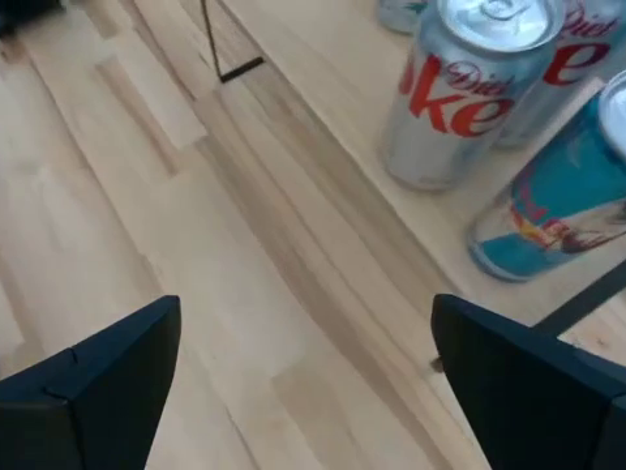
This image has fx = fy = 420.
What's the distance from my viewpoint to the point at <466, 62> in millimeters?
around 201 millimetres
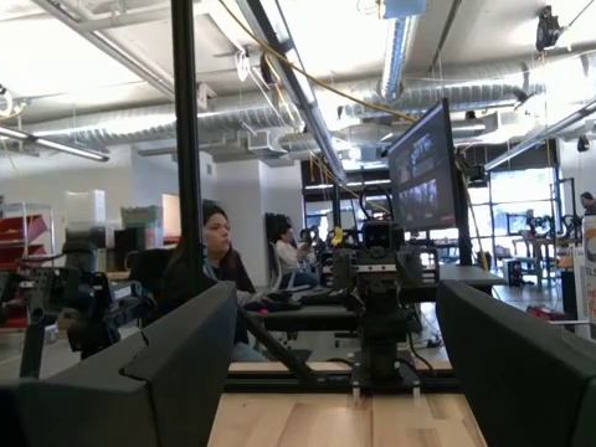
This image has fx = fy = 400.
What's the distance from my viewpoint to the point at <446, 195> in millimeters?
around 1194 millimetres
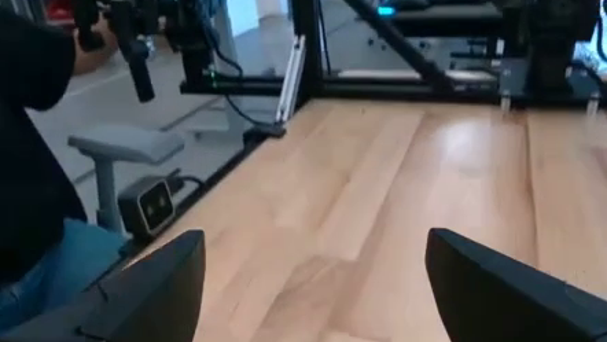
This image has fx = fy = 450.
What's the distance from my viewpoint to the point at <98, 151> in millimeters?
around 903 millimetres
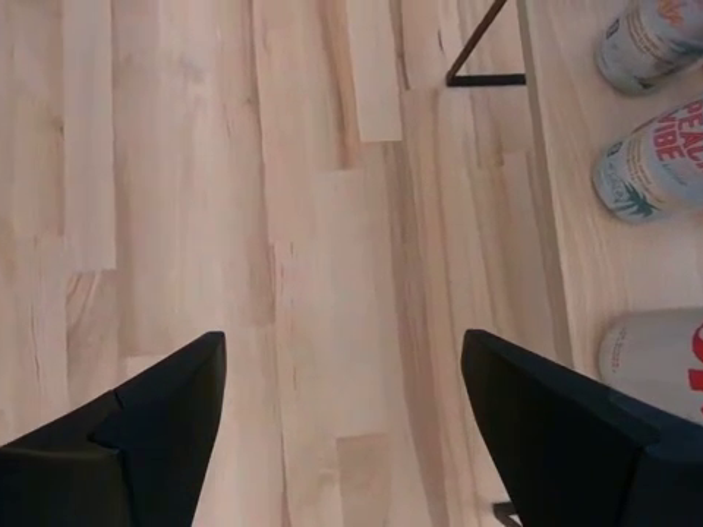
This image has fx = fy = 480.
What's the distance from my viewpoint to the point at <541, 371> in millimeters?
around 86 millimetres
